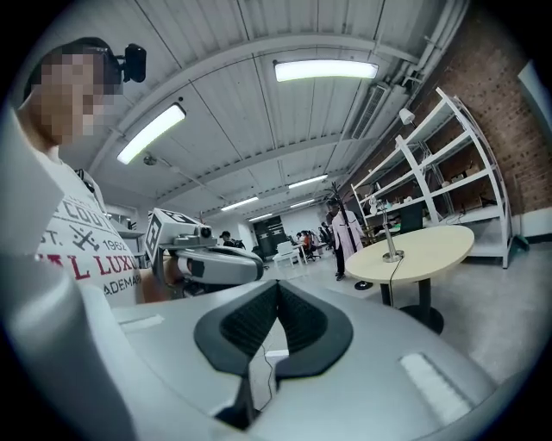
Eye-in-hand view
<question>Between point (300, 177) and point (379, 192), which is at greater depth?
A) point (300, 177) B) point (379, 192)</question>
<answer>A</answer>
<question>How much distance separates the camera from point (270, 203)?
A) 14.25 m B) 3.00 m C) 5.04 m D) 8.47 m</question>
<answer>C</answer>
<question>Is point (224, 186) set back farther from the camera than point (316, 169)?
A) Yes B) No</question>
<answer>B</answer>
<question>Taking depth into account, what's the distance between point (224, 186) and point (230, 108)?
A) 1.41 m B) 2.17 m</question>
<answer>B</answer>
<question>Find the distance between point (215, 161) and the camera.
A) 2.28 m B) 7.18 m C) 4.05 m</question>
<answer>A</answer>
